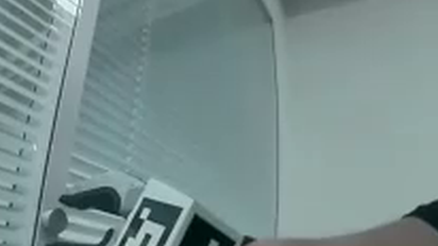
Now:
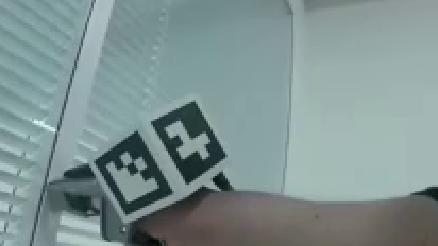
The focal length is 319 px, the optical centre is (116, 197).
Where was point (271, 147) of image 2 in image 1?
[260, 156]
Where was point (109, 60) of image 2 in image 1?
[94, 84]
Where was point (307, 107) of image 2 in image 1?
[293, 112]
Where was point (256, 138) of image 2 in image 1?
[245, 156]
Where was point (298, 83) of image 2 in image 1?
[283, 90]
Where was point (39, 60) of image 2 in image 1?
[25, 88]
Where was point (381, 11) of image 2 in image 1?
[360, 13]
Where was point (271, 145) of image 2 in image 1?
[260, 154]
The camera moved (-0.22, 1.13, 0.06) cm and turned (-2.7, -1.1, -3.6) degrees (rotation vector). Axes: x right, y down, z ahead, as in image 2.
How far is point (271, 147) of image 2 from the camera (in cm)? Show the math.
In image 1: (260, 156)
Lens distortion: too large to triangulate
Depth ~ 88.4 cm
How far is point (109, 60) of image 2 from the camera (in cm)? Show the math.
In image 1: (94, 84)
Lens distortion: too large to triangulate
Depth ~ 43.1 cm
